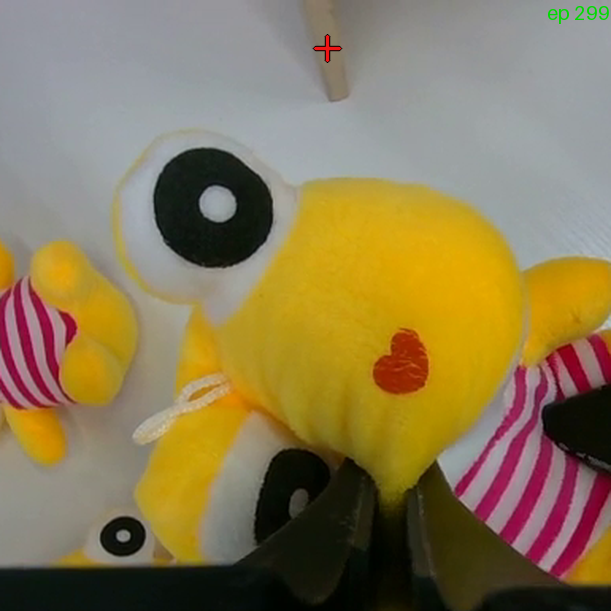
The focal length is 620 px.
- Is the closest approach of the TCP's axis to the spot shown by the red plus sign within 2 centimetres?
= no
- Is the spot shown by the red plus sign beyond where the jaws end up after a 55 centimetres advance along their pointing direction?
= no
